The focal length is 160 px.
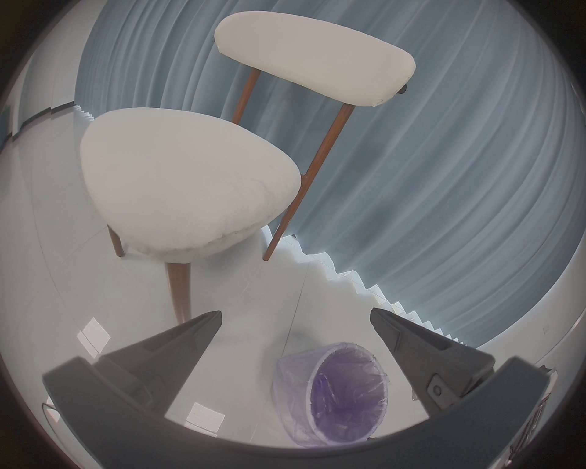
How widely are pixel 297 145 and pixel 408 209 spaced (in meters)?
0.464

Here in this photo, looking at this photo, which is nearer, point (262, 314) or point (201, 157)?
point (201, 157)

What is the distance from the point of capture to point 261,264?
64.1cm

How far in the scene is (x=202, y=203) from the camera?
11.1cm

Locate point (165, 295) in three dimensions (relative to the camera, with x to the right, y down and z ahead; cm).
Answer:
(-38.7, 18.5, 38.1)

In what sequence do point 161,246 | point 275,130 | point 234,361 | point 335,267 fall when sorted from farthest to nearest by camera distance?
point 335,267 > point 275,130 > point 234,361 > point 161,246

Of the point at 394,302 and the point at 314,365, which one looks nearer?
the point at 314,365

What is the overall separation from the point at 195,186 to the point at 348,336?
74.5 cm

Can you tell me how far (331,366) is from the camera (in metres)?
0.312

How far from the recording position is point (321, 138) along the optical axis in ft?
1.535

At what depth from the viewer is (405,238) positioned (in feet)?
2.066

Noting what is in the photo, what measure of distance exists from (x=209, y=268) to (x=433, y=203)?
924 mm

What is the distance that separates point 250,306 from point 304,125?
2.145 feet

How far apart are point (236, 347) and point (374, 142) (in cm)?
77.2

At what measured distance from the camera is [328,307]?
651 millimetres

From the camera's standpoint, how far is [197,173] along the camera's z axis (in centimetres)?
13.0

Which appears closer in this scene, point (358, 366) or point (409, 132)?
point (358, 366)

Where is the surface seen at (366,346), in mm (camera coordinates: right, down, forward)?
(332, 509, 587)

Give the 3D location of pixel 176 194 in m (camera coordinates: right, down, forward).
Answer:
(-0.090, -0.031, 0.103)

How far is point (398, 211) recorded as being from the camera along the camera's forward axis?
1.719ft

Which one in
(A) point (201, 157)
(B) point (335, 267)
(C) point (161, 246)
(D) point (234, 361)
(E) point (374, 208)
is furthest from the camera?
(B) point (335, 267)

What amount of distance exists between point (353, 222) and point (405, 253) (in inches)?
11.50

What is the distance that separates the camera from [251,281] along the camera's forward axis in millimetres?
567
